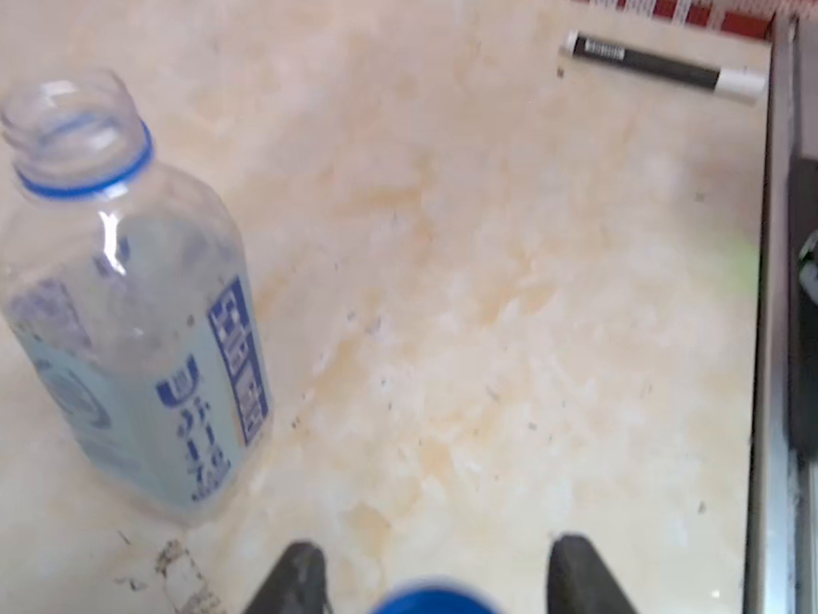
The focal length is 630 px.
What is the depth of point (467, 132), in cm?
40.8
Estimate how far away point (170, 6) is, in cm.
51.3
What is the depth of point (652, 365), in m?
0.293
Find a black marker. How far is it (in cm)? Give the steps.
Location: (740, 83)
Edges: (564, 44), (764, 88)
Span in pixels = sqrt((764 - 564)**2 + (88 - 44)**2) = 205 px
Real span ~ 14.3 cm
Depth = focal length * real span / span in pixels = 630 * 14.3 / 205 = 43.9 cm
